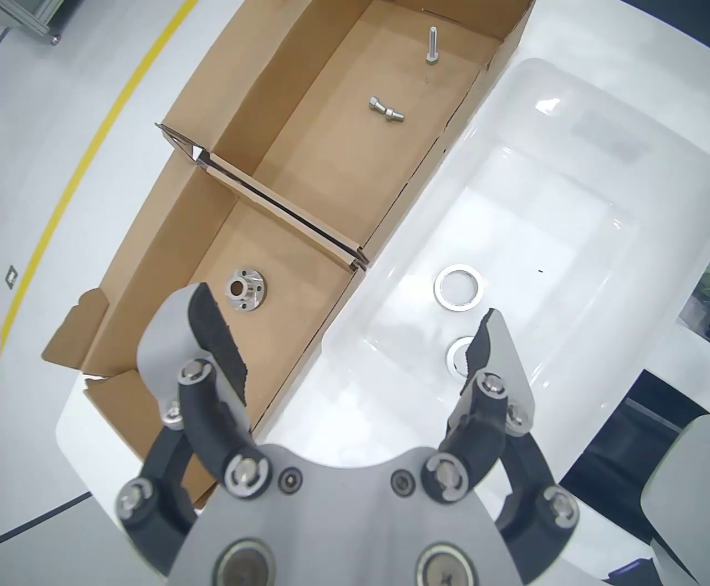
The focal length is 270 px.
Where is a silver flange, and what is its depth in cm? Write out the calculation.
Position in the image: (245, 287)
Edges: (246, 268), (246, 311)
Span in pixels = 311 - 268 = 43 px
Real span ≈ 5.4 cm
Distance from the camera = focal length · real span / span in pixels = 270 · 5.4 / 43 = 33.9 cm
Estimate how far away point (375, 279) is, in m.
0.304
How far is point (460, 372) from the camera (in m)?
0.273
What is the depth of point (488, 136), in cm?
28.8
